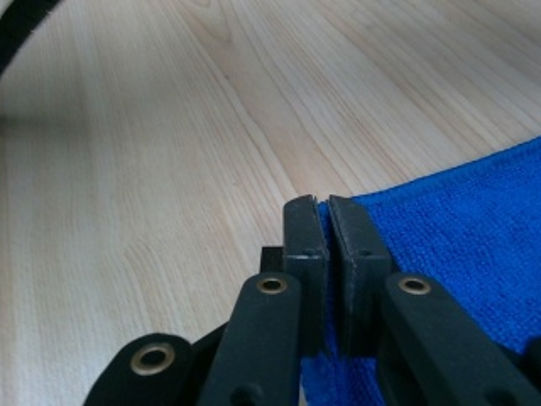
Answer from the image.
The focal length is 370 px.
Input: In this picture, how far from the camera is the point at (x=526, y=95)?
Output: 6.1 inches.
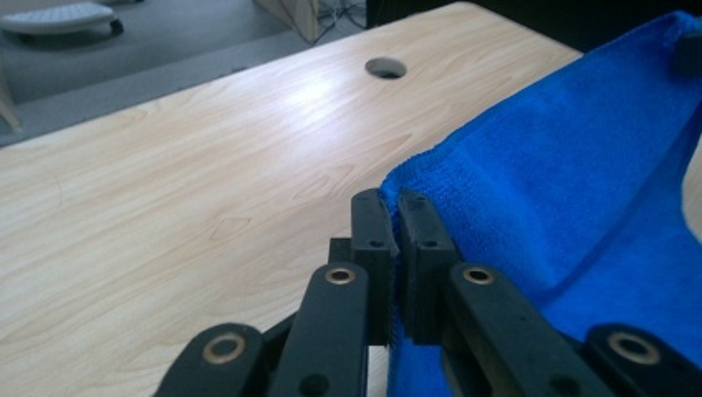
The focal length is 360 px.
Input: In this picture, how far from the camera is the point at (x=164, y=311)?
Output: 8.7 inches.
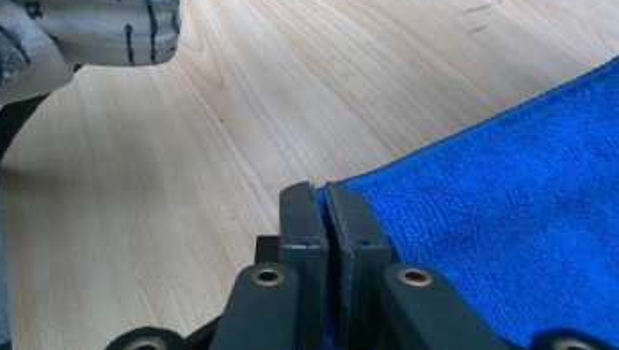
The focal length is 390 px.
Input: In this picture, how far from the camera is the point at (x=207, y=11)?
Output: 11.2 inches.
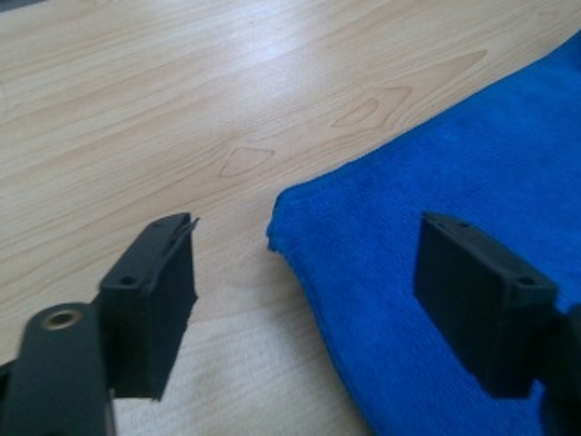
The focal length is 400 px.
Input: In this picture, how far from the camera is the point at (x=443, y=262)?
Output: 3.6 inches.
